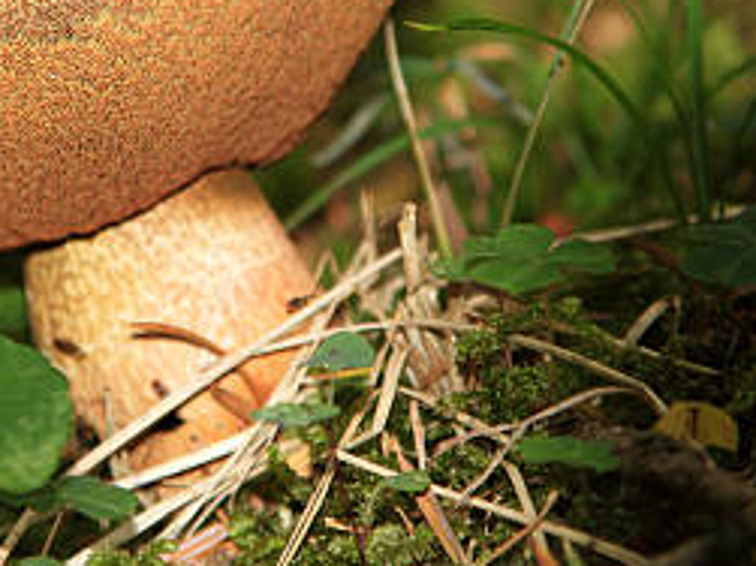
What is the distance between the mushroom at [106, 61] and the mushroom stem at [170, 311], measured point to point in inches? A rough figure will do. Format: JSON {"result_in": 2}
Quick check: the mushroom stem wider than 0.65 inches? Format: JSON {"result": true}
I want to know how far the mushroom stem is from the camera. In inches, please. A rough figure will do. Format: JSON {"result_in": 11}
How much distance separates the camera from the mushroom in inches? A rough figure will do. Format: JSON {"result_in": 9}
